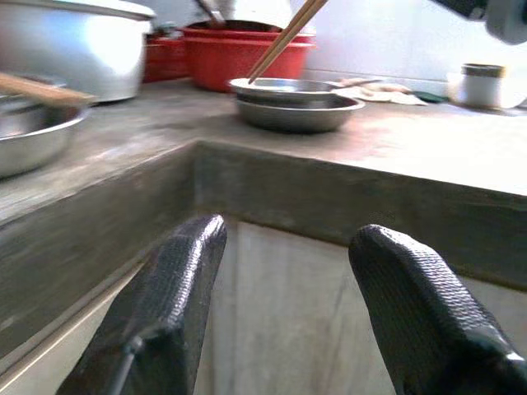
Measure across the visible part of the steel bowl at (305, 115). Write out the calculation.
Actual size ≈ 12.5 cm
Endpoints: (241, 117), (351, 115)
Apparent size = √((351 - 241)² + (117 - 115)²) = 110 px
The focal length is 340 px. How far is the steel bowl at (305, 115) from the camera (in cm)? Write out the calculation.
Depth = focal length × actual size / apparent size = 340 × 12.5 / 110 = 38.6 cm
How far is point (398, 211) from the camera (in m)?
0.288
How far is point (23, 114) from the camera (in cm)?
22.1
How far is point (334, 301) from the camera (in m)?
0.382
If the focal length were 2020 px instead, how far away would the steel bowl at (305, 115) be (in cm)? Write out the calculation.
Depth = focal length × actual size / apparent size = 2020 × 12.5 / 110 = 229.5 cm
